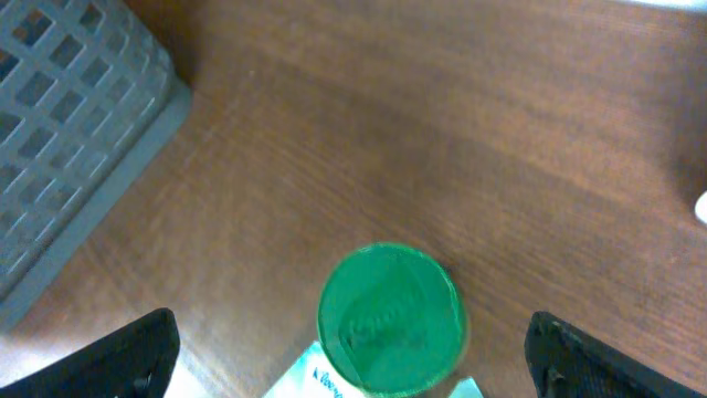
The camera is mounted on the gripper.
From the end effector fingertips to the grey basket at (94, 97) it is 314 millimeters.
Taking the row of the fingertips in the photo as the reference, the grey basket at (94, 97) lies above it.
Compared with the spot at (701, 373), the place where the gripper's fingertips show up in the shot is higher.
